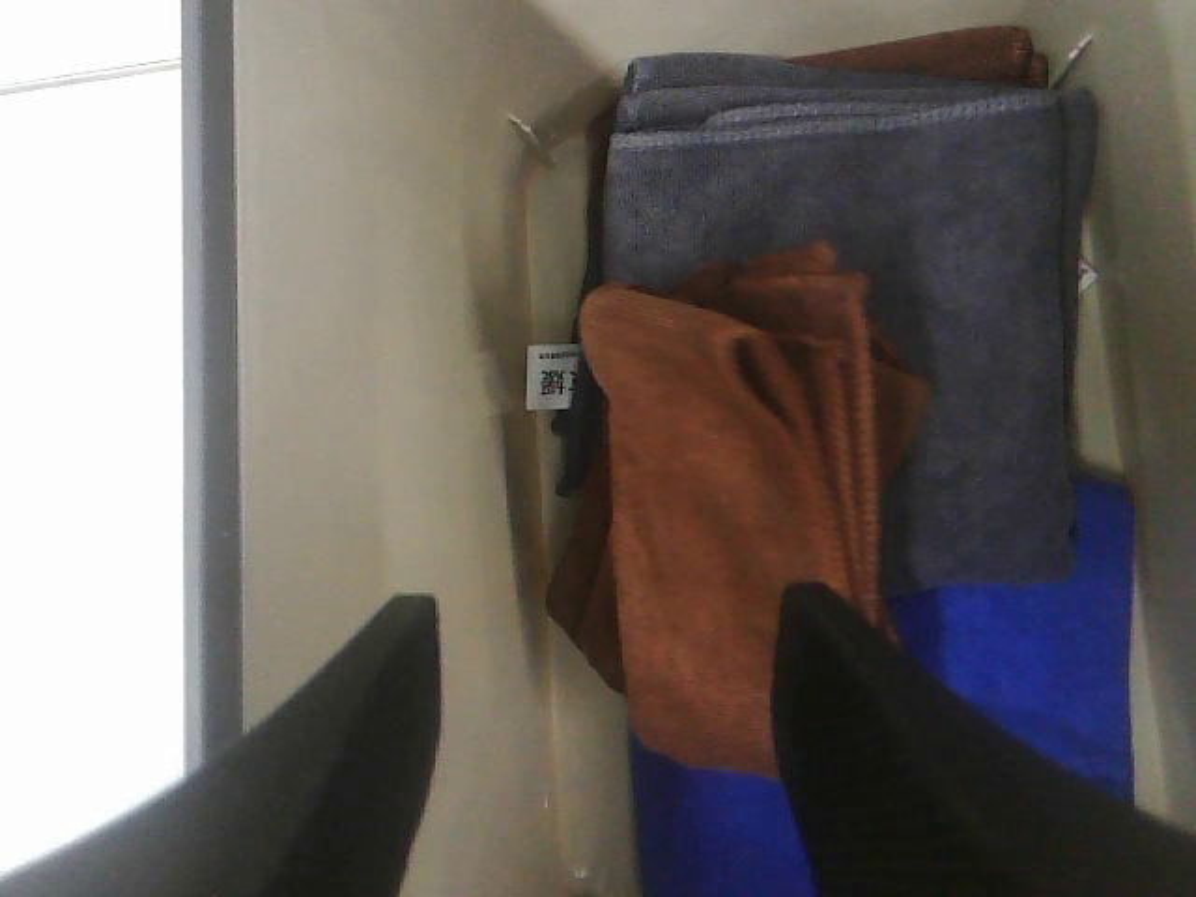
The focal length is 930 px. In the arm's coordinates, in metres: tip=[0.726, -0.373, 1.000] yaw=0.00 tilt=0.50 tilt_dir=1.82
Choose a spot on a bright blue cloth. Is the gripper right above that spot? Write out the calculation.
Bright blue cloth: pixel (1010, 690)
Going straight down, the gripper lands at: (657, 584)
Gap right in the picture ≈ 0.113 m
Gap up in the picture ≈ -0.034 m
Picture right, in the arm's axes = (cos(yaw), sin(yaw)) = (cos(0.00), sin(0.00)) = (1.000, 0.000)
Picture up, in the arm's axes = (-sin(yaw), cos(yaw)) = (0.000, 1.000)
Move = gap right * picture right + gap up * picture up = 0.113 * (1.000, 0.000) + (-0.034) * (0.000, 1.000) = (0.113, -0.034) m
Goal = tip + move = (0.726, -0.373) + (0.113, -0.034) = (0.839, -0.407) m
Length of the move = sqrt(0.113^2 + (-0.034)^2) = 0.118 m
Lined up (within 0.02 m)? 0.118 >= 0.02, so no
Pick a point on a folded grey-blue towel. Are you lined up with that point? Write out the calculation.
Folded grey-blue towel: pixel (935, 242)
Going straight down, the gripper lands at: (657, 584)
Gap right in the picture ≈ 0.092 m
Gap up in the picture ≈ 0.113 m
Picture right, in the arm's axes = (cos(yaw), sin(yaw)) = (cos(0.00), sin(0.00)) = (1.000, 0.000)
Picture up, in the arm's axes = (-sin(yaw), cos(yaw)) = (0.000, 1.000)
Move = gap right * picture right + gap up * picture up = 0.092 * (1.000, 0.000) + 0.113 * (0.000, 1.000) = (0.092, 0.113) m
Goal = tip + move = (0.726, -0.373) + (0.092, 0.113) = (0.818, -0.260) m
Length of the move = sqrt(0.092^2 + 0.113^2) = 0.146 m
Lined up (within 0.02 m)? 0.146 >= 0.02, so no
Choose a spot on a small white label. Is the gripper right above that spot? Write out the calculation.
Small white label: pixel (548, 380)
Going straight down, the gripper lands at: (657, 584)
Gap right in the picture ≈ -0.045 m
Gap up in the picture ≈ 0.074 m
Picture right, in the arm's axes = (cos(yaw), sin(yaw)) = (cos(0.00), sin(0.00)) = (1.000, 0.000)
Picture up, in the arm's axes = (-sin(yaw), cos(yaw)) = (0.000, 1.000)
Move = gap right * picture right + gap up * picture up = -0.045 * (1.000, 0.000) + 0.074 * (0.000, 1.000) = (-0.045, 0.074) m
Goal = tip + move = (0.726, -0.373) + (-0.045, 0.074) = (0.681, -0.299) m
Length of the move = sqrt((-0.045)^2 + 0.074^2) = 0.087 m
Lined up (within 0.02 m)? 0.087 >= 0.02, so no
